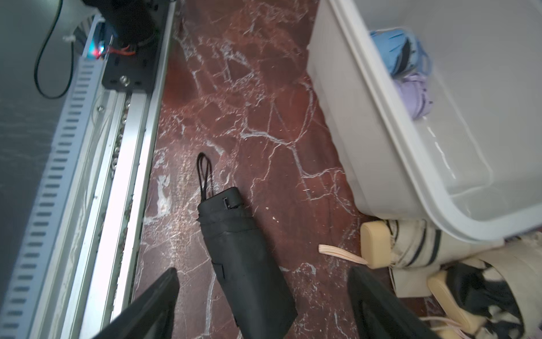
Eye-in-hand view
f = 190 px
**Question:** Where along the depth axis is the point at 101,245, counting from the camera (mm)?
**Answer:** 233 mm

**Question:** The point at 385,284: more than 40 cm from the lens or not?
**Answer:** No

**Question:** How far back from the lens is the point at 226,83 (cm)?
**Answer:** 31.3 cm

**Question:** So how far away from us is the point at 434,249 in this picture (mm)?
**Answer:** 234 mm

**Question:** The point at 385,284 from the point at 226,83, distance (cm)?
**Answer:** 35.4 cm

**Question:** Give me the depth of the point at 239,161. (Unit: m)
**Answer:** 0.281 m

